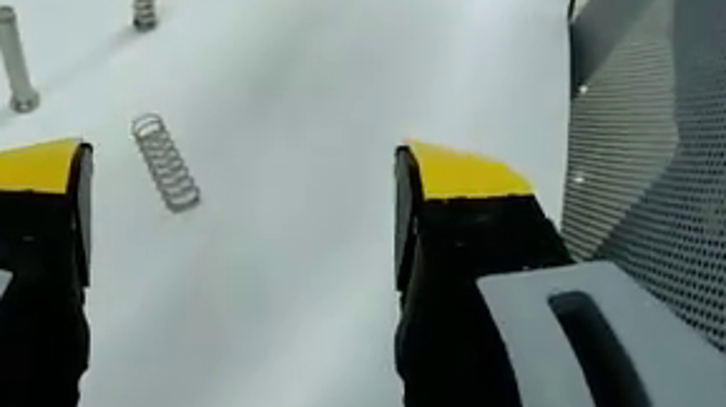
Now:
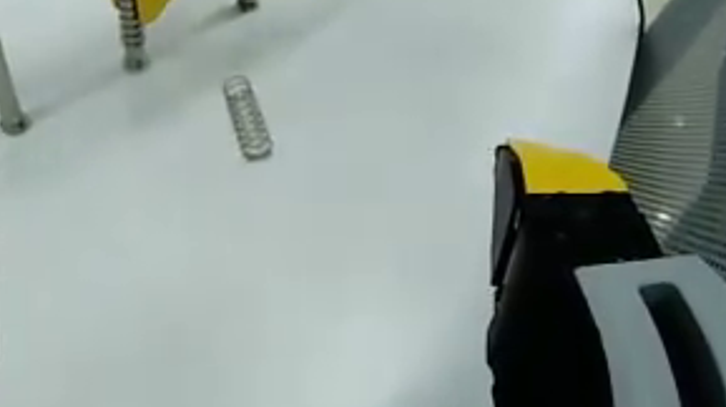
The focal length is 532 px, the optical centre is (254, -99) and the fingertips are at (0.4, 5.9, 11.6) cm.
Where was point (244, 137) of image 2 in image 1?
[165, 184]
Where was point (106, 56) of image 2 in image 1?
out of view
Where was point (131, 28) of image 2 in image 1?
[15, 61]
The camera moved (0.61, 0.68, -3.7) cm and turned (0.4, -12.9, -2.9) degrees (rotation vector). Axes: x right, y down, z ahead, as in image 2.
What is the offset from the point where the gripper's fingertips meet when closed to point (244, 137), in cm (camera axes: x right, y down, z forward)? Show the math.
Match in image 1: (165, 184)
Lens distortion: too large to triangulate
Depth by eye ≈ 24.7 cm
Right of the camera ≈ -0.5 cm
Down from the camera ≈ 11.7 cm
From the fingertips = (right, down, depth) - fingertips = (-0.5, 11.7, 24.7) - (0.4, 5.9, 11.6) = (-0.9, 5.8, 13.1) cm
Is that point where the fingertips would close? no
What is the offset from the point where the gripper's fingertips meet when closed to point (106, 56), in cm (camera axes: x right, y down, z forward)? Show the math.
Match in image 1: out of view, so can't triangulate
Depth by eye ≈ 31.6 cm
Right of the camera ≈ -9.3 cm
Down from the camera ≈ 9.7 cm
From the fingertips = (right, down, depth) - fingertips = (-9.3, 9.7, 31.6) - (0.4, 5.9, 11.6) = (-9.7, 3.8, 20.0) cm
Is that point where the fingertips would close? no
